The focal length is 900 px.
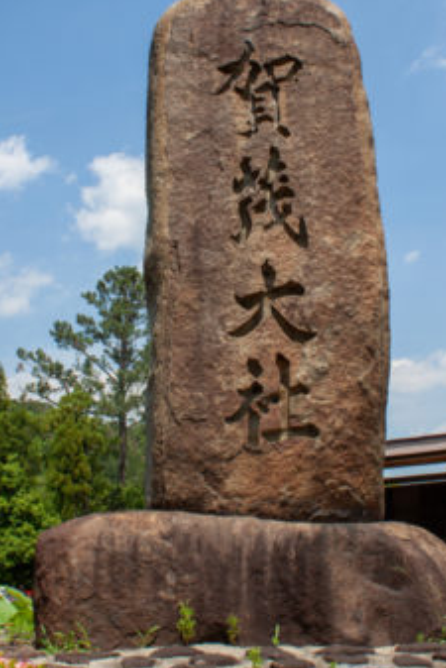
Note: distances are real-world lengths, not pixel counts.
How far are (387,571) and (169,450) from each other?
59.2 inches

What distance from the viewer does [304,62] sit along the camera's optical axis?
19.5ft

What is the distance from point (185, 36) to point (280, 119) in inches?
37.6

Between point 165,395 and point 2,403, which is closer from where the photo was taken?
point 165,395

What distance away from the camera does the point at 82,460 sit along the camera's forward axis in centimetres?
2501

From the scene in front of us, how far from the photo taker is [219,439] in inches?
214

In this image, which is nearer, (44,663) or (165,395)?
(44,663)

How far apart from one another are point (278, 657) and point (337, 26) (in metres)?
4.07

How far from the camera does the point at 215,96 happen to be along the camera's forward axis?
6.02m

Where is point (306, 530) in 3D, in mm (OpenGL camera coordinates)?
(455, -1067, -4907)

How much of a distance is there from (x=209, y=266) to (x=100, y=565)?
194cm

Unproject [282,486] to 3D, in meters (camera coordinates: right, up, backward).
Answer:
(0.36, -0.91, -5.36)

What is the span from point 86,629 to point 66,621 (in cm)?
12

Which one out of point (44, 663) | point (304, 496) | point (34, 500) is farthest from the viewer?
point (34, 500)

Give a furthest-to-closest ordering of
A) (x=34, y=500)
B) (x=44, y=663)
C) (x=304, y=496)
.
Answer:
(x=34, y=500) > (x=304, y=496) > (x=44, y=663)

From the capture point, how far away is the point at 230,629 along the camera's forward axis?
188 inches

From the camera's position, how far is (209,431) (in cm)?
545

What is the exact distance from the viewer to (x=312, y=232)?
5.64 meters

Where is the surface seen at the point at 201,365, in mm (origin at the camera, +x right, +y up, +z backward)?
(-133, -193, -5539)

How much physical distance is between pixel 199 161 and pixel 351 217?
3.54ft

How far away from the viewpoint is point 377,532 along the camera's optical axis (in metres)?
4.82

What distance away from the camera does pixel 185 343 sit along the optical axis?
18.3 ft

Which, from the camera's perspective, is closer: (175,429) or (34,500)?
(175,429)
